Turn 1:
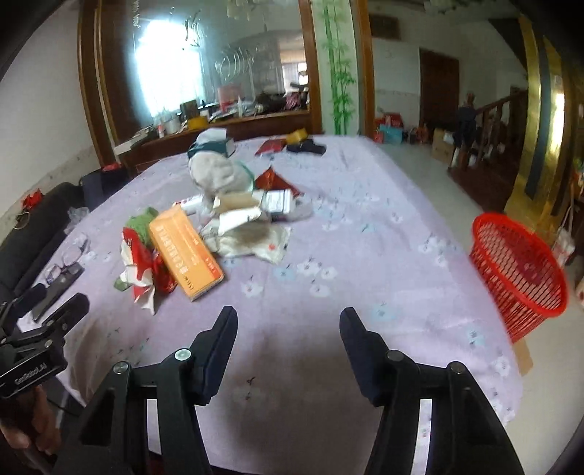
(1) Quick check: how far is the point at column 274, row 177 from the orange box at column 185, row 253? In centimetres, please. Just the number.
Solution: 16.4
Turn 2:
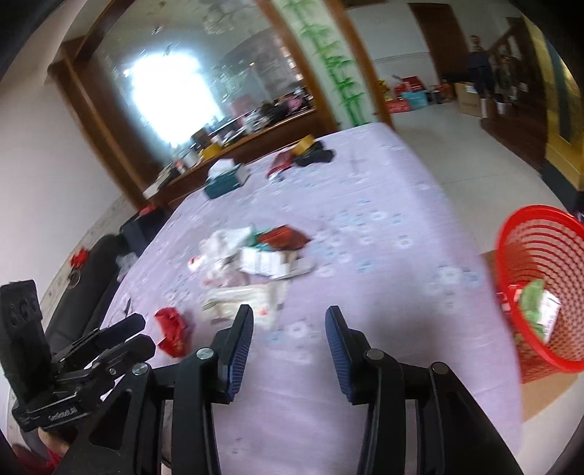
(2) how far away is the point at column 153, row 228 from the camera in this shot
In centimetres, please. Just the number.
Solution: 128.1
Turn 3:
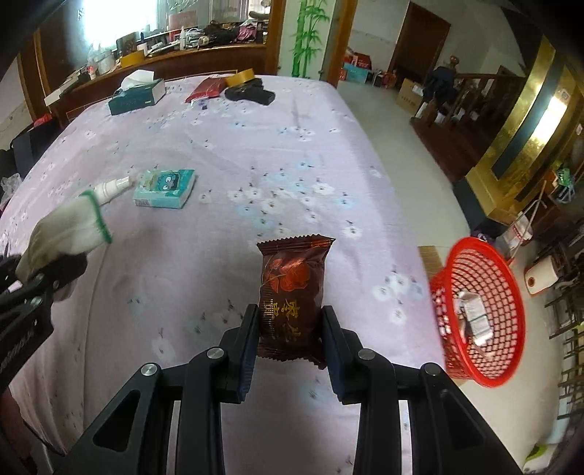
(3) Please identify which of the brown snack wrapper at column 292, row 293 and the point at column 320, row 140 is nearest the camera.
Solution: brown snack wrapper at column 292, row 293
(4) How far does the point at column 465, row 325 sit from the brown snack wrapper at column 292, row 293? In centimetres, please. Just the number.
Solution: 32.6
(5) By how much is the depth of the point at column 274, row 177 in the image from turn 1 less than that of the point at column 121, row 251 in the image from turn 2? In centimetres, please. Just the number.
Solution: 90.7
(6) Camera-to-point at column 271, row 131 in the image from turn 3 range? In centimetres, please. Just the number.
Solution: 34.2
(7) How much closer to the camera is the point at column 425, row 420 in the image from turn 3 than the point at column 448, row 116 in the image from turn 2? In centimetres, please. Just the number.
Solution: 208.4
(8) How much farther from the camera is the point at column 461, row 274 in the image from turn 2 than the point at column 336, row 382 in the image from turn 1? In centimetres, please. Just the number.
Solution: 3.3
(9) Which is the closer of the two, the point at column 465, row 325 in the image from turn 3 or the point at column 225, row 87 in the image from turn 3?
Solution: point at column 465, row 325 in the image from turn 3
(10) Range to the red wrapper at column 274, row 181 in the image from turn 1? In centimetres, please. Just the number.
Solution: 31.1
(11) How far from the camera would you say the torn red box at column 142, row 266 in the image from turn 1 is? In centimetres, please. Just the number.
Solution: 20.7
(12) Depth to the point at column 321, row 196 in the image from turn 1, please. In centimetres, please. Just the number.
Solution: 38.0
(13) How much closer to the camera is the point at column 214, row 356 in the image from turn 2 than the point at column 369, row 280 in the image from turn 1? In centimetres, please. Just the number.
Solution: 15.0
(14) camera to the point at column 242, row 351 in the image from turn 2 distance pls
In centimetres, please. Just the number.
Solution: 9.1
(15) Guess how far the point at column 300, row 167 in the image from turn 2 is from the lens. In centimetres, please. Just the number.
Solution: 57.5
